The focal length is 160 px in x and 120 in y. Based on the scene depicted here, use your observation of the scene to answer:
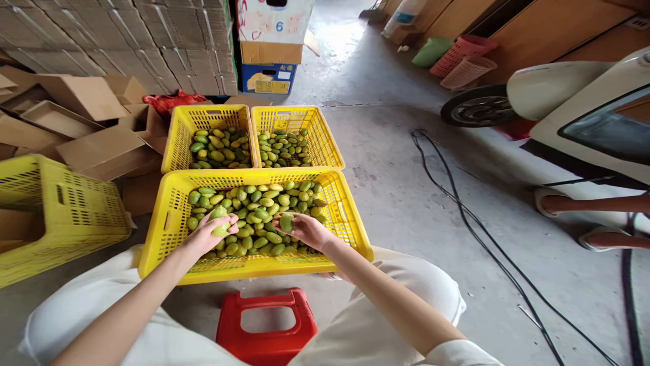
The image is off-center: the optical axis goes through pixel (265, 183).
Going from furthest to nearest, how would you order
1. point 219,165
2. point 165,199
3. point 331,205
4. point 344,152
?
point 344,152 > point 219,165 > point 331,205 > point 165,199

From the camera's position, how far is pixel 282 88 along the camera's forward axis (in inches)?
45.13

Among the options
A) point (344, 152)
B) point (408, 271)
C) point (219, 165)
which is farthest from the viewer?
point (344, 152)

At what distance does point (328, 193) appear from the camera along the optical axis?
25.15 inches

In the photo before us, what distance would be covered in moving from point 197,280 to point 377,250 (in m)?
0.494

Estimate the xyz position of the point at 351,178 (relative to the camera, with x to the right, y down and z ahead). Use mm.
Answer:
(485, -40, 889)

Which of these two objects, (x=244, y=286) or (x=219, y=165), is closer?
(x=244, y=286)

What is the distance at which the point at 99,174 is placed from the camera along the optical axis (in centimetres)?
71.0

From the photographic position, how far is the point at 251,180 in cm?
63.2

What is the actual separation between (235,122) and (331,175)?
2.079 ft

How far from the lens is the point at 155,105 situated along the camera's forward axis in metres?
0.923

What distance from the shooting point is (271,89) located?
114.8 centimetres

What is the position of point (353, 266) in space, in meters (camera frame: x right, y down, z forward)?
(0.158, 0.198, 0.284)

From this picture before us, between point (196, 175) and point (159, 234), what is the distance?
269 millimetres

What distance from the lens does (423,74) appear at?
4.789 ft

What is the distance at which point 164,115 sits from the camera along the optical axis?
966 mm

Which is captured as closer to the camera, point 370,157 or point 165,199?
point 165,199

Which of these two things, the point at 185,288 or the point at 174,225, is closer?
the point at 174,225

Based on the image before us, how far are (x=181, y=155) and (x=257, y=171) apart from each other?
406 millimetres

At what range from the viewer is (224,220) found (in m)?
0.307

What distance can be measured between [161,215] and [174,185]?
0.140 metres

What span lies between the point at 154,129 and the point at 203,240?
0.895 meters

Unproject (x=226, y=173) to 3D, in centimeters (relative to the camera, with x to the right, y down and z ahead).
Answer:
(-14.5, -5.0, 58.1)
